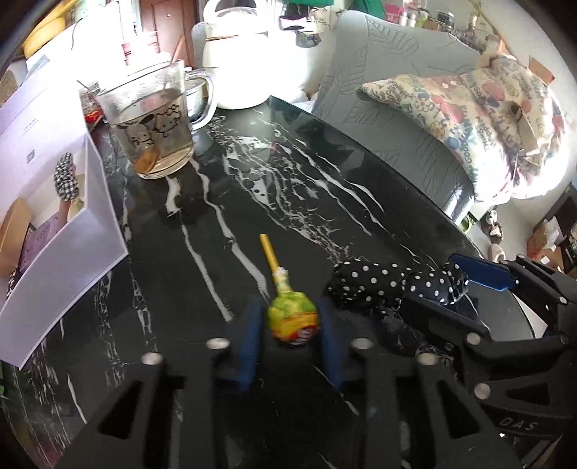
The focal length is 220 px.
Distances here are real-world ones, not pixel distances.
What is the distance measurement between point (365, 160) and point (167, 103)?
0.201 m

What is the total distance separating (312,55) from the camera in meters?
1.454

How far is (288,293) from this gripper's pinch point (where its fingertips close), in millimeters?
17

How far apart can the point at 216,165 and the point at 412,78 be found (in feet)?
0.999

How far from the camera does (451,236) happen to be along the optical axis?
0.531 feet

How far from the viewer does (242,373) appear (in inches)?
2.70

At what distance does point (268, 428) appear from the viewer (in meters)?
0.089

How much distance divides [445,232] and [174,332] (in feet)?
0.753

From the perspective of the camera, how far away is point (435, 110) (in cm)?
19.9

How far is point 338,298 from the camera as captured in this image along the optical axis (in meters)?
0.132

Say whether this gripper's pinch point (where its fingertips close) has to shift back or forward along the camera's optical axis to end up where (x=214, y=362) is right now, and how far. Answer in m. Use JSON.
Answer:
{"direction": "back", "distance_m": 0.061}

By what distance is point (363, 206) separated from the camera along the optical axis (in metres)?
0.175

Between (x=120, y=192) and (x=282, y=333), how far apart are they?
22.0 cm

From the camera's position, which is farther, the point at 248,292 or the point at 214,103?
the point at 214,103

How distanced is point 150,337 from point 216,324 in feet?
0.156

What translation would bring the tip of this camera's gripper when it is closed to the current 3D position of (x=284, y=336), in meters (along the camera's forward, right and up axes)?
(-0.029, -0.001, -0.010)

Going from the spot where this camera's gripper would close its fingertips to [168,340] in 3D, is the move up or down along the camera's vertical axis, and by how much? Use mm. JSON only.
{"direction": "down", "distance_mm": 25}

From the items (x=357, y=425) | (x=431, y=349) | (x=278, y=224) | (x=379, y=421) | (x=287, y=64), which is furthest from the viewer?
(x=287, y=64)

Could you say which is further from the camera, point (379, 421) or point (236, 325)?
point (236, 325)

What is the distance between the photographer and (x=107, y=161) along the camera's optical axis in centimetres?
22.2

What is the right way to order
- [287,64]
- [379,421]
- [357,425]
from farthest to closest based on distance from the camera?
1. [287,64]
2. [357,425]
3. [379,421]

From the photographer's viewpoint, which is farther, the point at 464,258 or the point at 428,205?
the point at 428,205

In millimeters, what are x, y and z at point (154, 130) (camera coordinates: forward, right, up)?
(145, -113, 97)

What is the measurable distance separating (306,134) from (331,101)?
0.831 ft

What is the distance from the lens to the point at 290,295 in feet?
0.375

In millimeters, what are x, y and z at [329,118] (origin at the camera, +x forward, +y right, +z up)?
(418, 92, 272)

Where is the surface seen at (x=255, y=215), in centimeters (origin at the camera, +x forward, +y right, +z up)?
(16.7, -2.4, 2.2)
